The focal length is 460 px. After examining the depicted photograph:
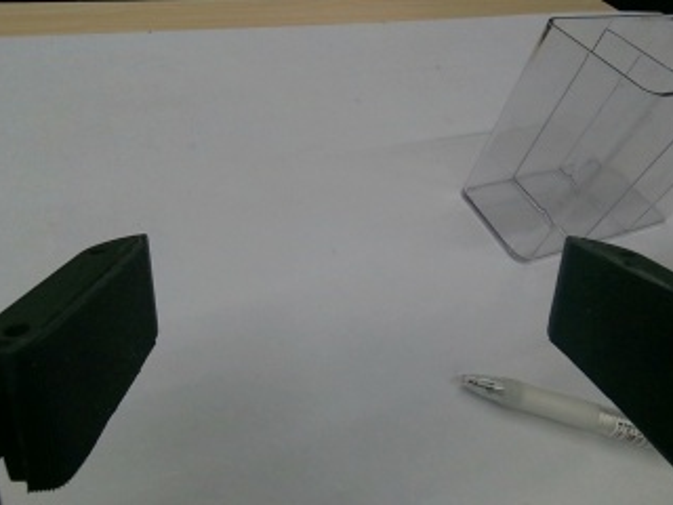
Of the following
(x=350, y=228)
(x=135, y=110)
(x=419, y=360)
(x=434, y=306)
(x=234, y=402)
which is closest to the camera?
(x=234, y=402)

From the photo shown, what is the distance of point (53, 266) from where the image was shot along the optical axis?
0.630 feet

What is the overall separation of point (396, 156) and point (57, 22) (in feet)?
0.97

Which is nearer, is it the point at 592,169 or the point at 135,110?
the point at 592,169

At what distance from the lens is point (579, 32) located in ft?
0.69

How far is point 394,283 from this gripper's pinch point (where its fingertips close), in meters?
0.11

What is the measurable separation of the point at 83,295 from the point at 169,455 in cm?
10.6

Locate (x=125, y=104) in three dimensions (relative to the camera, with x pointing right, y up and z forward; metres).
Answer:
(-0.129, 0.091, 0.274)

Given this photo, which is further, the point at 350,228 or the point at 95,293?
the point at 350,228

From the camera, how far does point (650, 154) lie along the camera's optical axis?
0.662ft

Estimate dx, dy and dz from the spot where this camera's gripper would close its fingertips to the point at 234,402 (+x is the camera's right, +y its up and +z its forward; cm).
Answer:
(-4.5, -5.4, 5.8)

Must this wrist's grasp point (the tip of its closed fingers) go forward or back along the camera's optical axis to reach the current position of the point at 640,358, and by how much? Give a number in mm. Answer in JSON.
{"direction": "back", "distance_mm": 32}

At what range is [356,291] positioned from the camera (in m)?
0.21

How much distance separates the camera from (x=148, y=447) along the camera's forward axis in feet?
0.51

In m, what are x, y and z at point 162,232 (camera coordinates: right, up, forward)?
(-0.083, 0.010, 0.215)

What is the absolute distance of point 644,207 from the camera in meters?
0.25

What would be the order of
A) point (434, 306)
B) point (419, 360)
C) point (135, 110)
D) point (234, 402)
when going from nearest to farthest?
point (234, 402)
point (419, 360)
point (434, 306)
point (135, 110)

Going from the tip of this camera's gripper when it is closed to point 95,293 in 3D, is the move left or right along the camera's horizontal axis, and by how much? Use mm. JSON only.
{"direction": "left", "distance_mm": 46}

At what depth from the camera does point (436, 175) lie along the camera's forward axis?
28.2 centimetres

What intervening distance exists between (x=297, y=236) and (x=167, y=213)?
6.5 cm

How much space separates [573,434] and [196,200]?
0.662 feet

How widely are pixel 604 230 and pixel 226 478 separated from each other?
23.2 cm

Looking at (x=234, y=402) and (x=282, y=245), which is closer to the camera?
(x=234, y=402)

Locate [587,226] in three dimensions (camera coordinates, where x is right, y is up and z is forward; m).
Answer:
(0.132, 0.014, 0.242)

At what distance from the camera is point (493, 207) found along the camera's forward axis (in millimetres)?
261

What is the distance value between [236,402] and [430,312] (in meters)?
0.10

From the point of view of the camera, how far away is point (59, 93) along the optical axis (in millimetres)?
270
